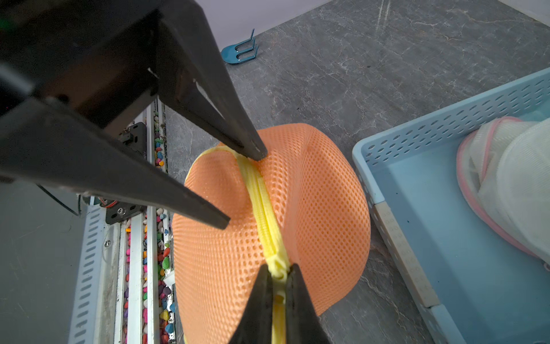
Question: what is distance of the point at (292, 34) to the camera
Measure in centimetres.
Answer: 45.5

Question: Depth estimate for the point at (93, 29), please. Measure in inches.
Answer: 2.8

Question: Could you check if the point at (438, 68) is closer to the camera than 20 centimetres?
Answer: no

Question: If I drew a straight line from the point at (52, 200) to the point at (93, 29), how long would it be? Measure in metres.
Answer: 0.508

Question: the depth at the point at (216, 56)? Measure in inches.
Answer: 3.5

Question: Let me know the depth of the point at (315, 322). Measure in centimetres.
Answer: 6.4

